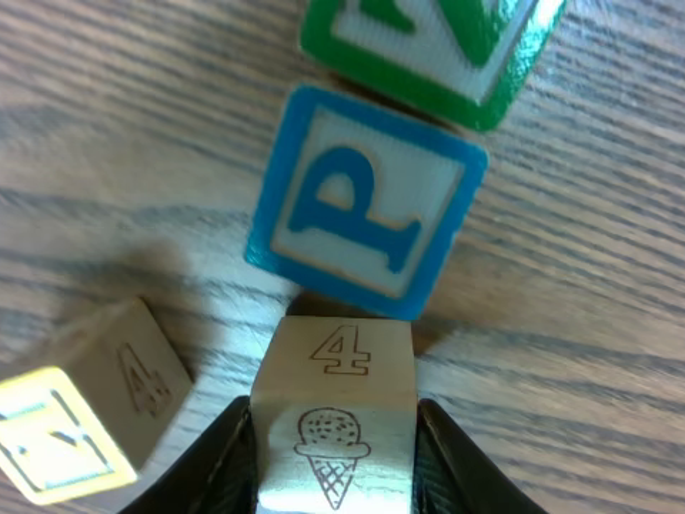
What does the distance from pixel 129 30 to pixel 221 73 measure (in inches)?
0.80

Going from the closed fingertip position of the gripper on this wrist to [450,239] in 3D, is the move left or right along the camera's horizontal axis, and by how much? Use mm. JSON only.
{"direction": "right", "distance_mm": 18}

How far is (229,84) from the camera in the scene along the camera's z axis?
0.093 m

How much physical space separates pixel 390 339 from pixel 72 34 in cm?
9.2

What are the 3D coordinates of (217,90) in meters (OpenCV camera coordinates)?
(-0.026, -0.034, 0.094)

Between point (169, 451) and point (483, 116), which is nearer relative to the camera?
point (483, 116)

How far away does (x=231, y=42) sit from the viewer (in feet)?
0.296

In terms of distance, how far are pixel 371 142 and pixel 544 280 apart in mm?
58

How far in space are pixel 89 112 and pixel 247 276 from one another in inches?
1.95

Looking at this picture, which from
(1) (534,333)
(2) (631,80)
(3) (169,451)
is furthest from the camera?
(3) (169,451)

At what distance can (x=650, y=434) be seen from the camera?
11.3cm

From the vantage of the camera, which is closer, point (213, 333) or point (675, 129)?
point (675, 129)

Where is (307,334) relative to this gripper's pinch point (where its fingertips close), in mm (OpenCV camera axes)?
(-6, -17, 8)

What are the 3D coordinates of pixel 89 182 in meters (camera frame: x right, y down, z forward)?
(-0.058, -0.017, 0.104)

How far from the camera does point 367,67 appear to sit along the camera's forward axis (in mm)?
62

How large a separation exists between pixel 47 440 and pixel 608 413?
0.126 metres

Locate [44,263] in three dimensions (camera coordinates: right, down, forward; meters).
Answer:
(-0.074, 0.002, 0.113)

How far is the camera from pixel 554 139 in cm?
9.1

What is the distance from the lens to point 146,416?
10.3 centimetres

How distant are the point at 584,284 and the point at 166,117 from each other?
97 mm

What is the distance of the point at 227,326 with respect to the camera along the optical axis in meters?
0.114

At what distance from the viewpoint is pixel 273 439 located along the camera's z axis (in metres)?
0.088

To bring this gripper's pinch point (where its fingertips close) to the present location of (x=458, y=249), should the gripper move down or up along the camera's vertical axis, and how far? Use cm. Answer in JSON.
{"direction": "up", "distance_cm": 3.6}

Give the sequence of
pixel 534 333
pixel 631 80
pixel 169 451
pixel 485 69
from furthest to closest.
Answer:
pixel 169 451, pixel 534 333, pixel 631 80, pixel 485 69

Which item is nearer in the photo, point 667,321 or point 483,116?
point 483,116

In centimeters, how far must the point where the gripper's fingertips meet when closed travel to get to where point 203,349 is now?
4.2

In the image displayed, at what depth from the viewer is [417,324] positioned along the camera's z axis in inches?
4.29
